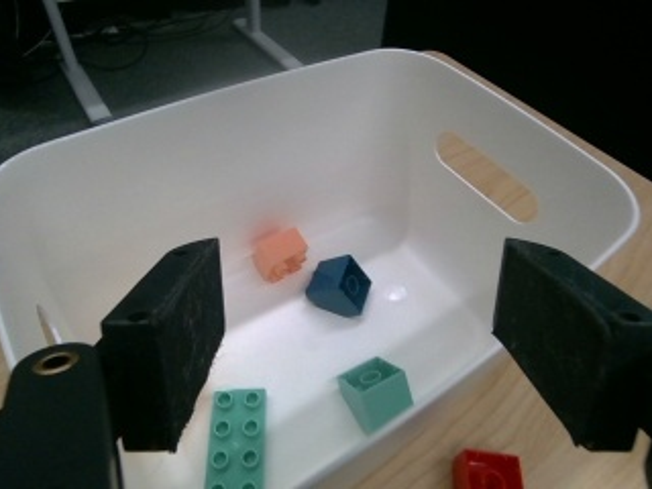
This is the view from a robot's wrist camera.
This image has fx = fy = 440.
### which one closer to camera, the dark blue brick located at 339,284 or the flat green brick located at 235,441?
flat green brick

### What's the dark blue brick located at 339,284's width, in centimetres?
4.1

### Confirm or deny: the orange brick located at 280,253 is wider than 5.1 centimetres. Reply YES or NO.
NO

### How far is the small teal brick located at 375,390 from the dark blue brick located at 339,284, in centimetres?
7.3

